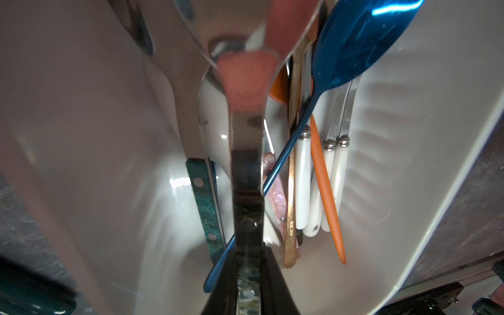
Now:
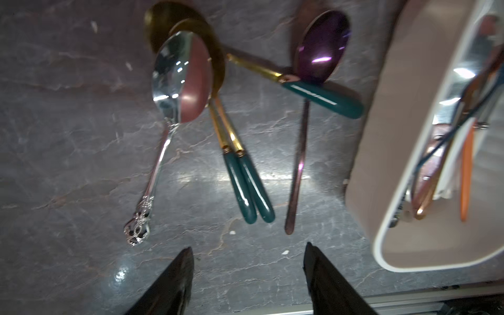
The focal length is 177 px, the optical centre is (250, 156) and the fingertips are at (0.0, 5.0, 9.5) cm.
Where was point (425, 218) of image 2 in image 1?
[295, 264]
